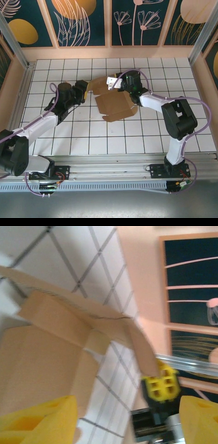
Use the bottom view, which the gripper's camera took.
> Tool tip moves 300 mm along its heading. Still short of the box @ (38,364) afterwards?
no
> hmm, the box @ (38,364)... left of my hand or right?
left
